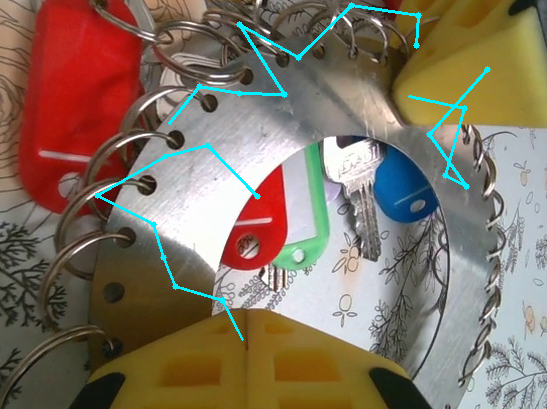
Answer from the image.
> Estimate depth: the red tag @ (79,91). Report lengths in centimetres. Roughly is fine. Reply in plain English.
The distance between the lens and the red tag @ (79,91) is 8 centimetres.
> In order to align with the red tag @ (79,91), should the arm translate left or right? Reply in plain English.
Aligning the TCP with the red tag @ (79,91) requires a shift to the left.
